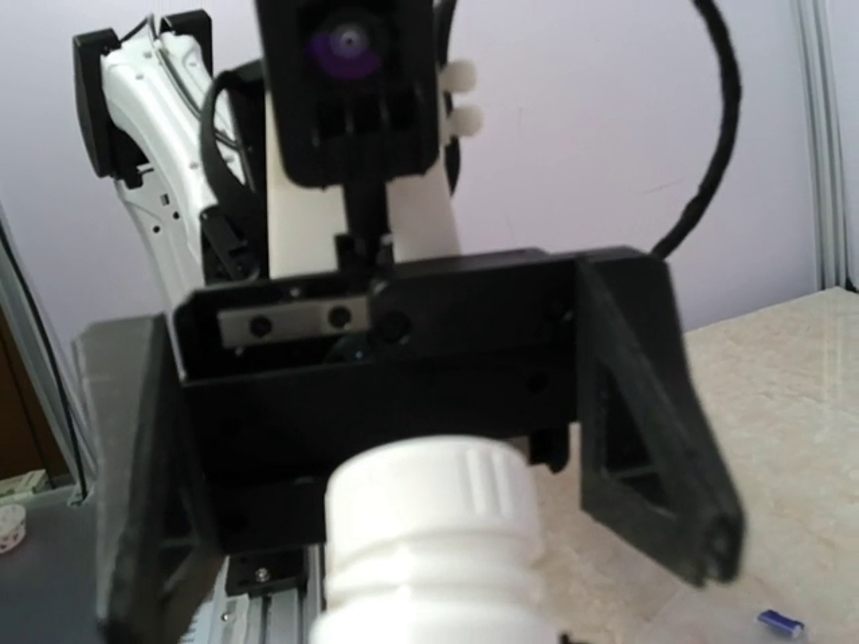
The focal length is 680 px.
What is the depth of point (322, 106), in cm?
13.8
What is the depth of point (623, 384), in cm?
13.8
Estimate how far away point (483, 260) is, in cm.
16.8
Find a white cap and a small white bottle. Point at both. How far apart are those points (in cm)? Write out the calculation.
White cap: at (436, 486), depth ≈ 8.1 cm
Small white bottle: at (434, 519), depth ≈ 7.8 cm
Gap across the image ≈ 0.3 cm
Depth gap = 8.1 − 7.8 = 0.3 cm
Total distance = √(gap across the image² + depth gap²) = √(0.3² + 0.3²) = 0.4 cm
